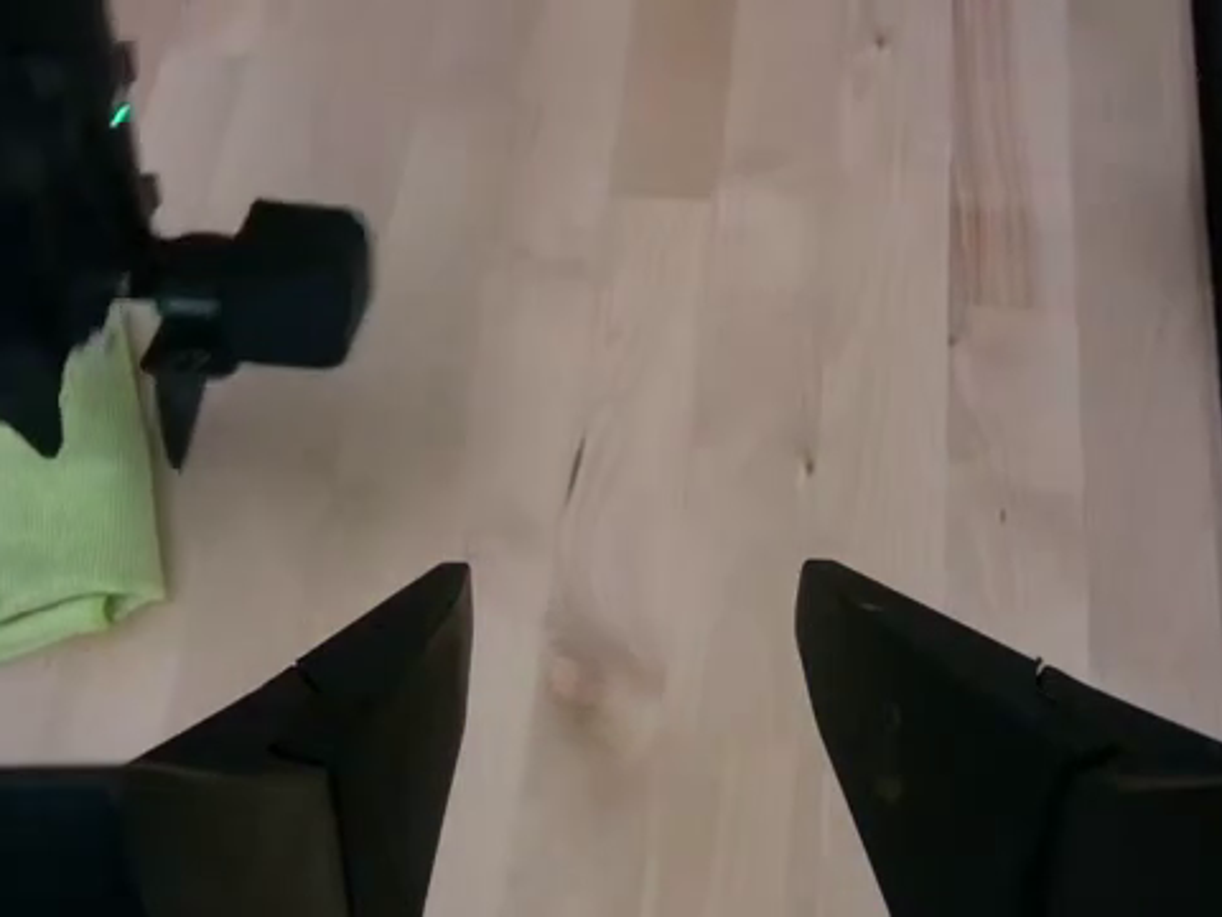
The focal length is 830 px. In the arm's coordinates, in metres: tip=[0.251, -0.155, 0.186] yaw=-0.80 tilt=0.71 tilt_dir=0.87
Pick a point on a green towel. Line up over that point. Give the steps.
Green towel: at (29, 559)
Spot straight below the gripper: (633, 710)
Error right in the image ≈ -0.235 m
Error up in the image ≈ 0.057 m
Image right, in the arm's axes = (cos(yaw), sin(yaw)) = (cos(-0.80), sin(-0.80)) = (0.697, -0.717)
Image up, in the arm's axes = (-sin(yaw), cos(yaw)) = (0.717, 0.697)
Move = error right * image right + error up * image up = -0.235 * (0.697, -0.717) + 0.057 * (0.717, 0.697) = (-0.123, 0.208) m
Target = tip + move = (0.251, -0.155) + (-0.123, 0.208) = (0.128, 0.053) m
Length of the move = sqrt((-0.123)^2 + 0.208^2) = 0.242 m
Lined up before the move (within 0.02 m)? 0.242 >= 0.02, so no
